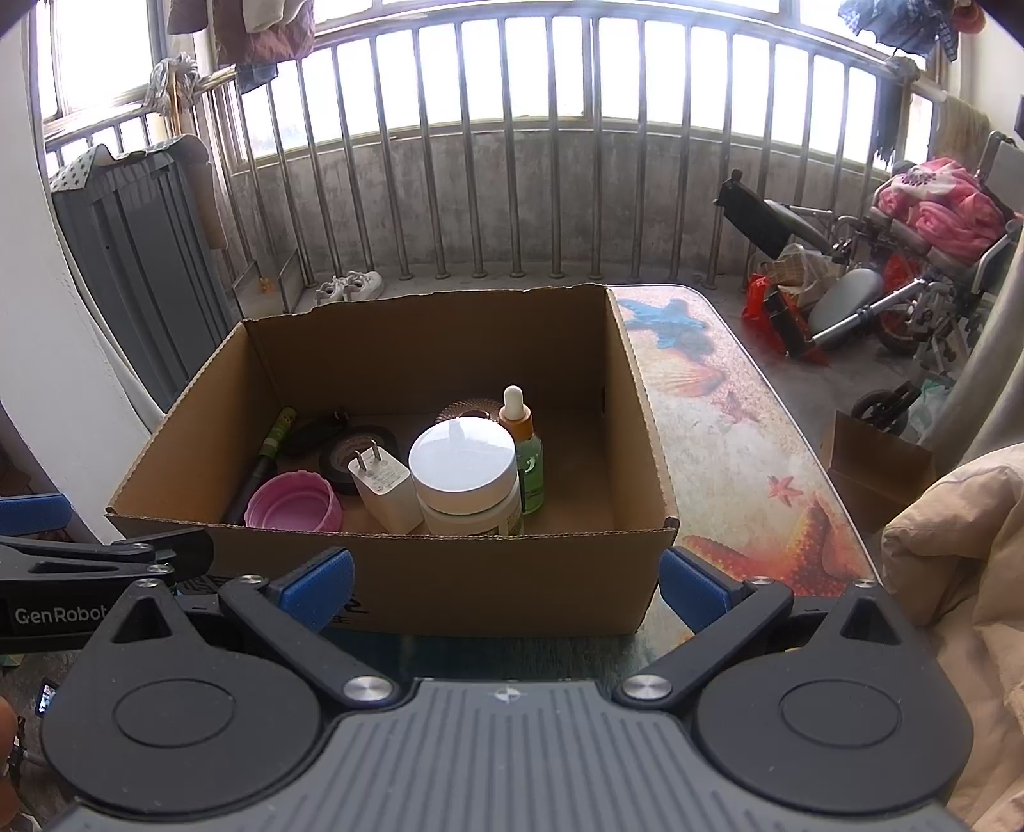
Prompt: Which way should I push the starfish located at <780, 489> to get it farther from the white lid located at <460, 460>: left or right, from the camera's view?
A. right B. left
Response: A

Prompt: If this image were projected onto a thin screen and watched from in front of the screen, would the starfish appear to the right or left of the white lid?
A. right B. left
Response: A

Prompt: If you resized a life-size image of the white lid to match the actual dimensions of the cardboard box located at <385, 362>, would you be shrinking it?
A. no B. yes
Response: A

